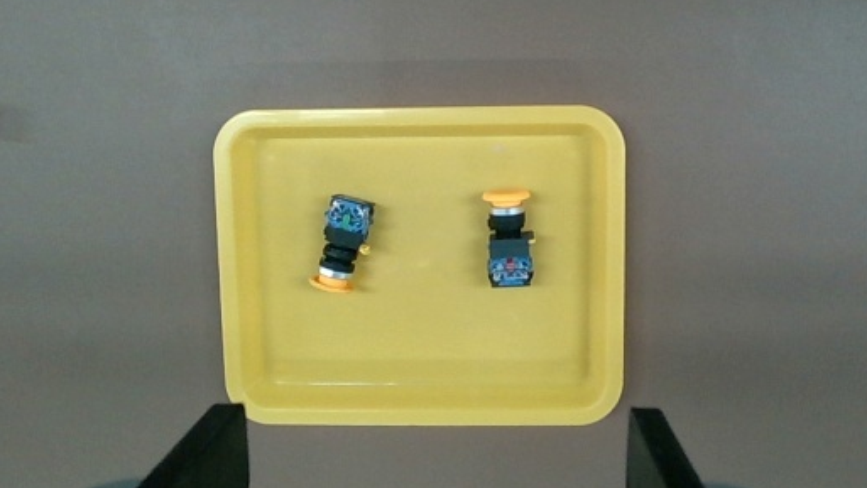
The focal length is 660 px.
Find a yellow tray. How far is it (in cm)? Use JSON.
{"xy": [425, 345], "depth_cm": 56.6}
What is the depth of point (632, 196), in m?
0.548
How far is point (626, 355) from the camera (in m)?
0.560
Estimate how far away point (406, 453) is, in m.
0.574
